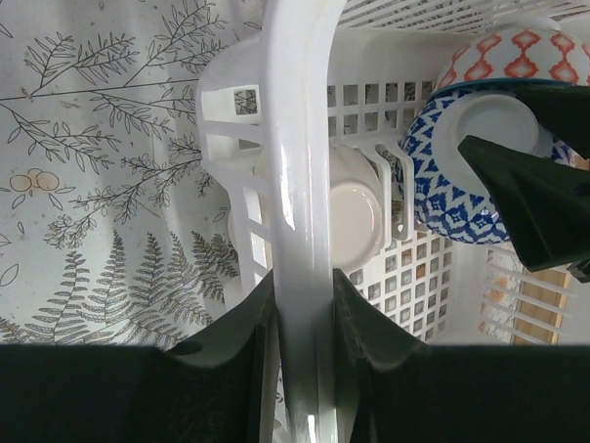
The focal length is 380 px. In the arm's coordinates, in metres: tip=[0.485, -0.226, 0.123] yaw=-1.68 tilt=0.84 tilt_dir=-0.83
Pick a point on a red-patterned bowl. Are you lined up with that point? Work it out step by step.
Red-patterned bowl: pixel (513, 54)
Spot straight below the gripper: (258, 245)
Gap right in the image: about 0.162 m
Gap up in the image: about 0.095 m
Image right, in the arm's axes = (cos(yaw), sin(yaw)) = (cos(-1.68), sin(-1.68)) = (-0.109, -0.994)
Image up, in the arm's axes = (-sin(yaw), cos(yaw)) = (0.994, -0.109)
Move = gap right * image right + gap up * image up = 0.162 * (-0.109, -0.994) + 0.095 * (0.994, -0.109) = (0.077, -0.171) m
Goal = tip + move = (0.485, -0.226) + (0.077, -0.171) = (0.562, -0.397) m
Distance to move = sqrt(0.077^2 + (-0.171)^2) = 0.188 m
Lined up (within 0.02 m)? 0.188 >= 0.02, so no
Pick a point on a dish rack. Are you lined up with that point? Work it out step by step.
Dish rack: pixel (339, 68)
Spot straight below the gripper: (258, 245)
Gap right in the image: about 0.091 m
Gap up in the image: about 0.088 m
Image right, in the arm's axes = (cos(yaw), sin(yaw)) = (cos(-1.68), sin(-1.68)) = (-0.109, -0.994)
Image up, in the arm's axes = (-sin(yaw), cos(yaw)) = (0.994, -0.109)
Move = gap right * image right + gap up * image up = 0.091 * (-0.109, -0.994) + 0.088 * (0.994, -0.109) = (0.078, -0.100) m
Goal = tip + move = (0.485, -0.226) + (0.078, -0.100) = (0.563, -0.326) m
Distance to move = sqrt(0.078^2 + (-0.100)^2) = 0.127 m
Lined up (within 0.02 m)? 0.127 >= 0.02, so no
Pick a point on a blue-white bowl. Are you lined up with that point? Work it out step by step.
Blue-white bowl: pixel (461, 215)
Spot straight below the gripper: (258, 245)
Gap right in the image: about 0.131 m
Gap up in the image: about -0.001 m
Image right, in the arm's axes = (cos(yaw), sin(yaw)) = (cos(-1.68), sin(-1.68)) = (-0.109, -0.994)
Image up, in the arm's axes = (-sin(yaw), cos(yaw)) = (0.994, -0.109)
Move = gap right * image right + gap up * image up = 0.131 * (-0.109, -0.994) + (-0.001) * (0.994, -0.109) = (-0.015, -0.130) m
Goal = tip + move = (0.485, -0.226) + (-0.015, -0.130) = (0.470, -0.356) m
Distance to move = sqrt((-0.015)^2 + (-0.130)^2) = 0.131 m
Lined up (within 0.02 m)? 0.131 >= 0.02, so no
